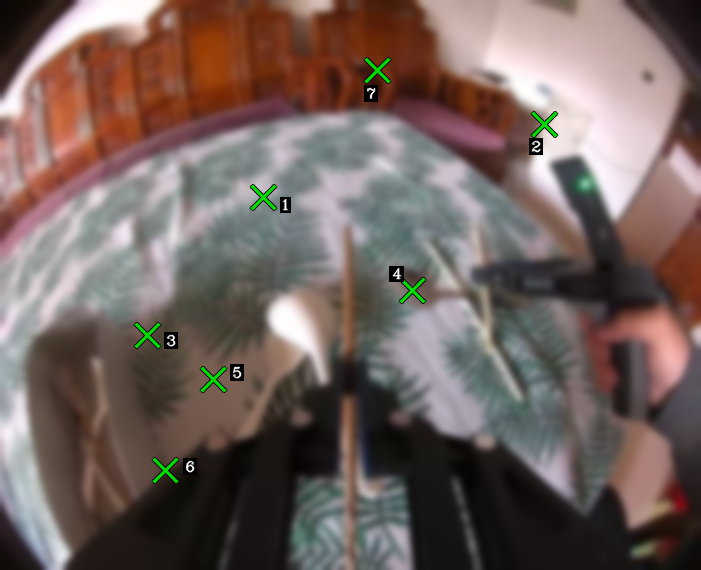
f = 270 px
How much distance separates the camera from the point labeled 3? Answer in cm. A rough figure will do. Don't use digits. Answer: Nineteen centimetres.
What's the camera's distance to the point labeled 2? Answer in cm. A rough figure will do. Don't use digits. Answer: One hundred three centimetres.
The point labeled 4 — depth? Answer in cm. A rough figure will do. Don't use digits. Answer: Twenty-three centimetres.
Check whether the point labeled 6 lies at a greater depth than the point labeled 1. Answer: No.
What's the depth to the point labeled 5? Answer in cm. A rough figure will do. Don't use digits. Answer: Eighteen centimetres.
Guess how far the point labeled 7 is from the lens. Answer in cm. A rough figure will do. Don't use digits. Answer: Fifty-seven centimetres.
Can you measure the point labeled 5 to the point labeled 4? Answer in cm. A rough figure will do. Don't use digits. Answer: Eighteen centimetres.
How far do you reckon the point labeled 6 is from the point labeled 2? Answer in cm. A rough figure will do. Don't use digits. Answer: One hundred ninety-six centimetres.
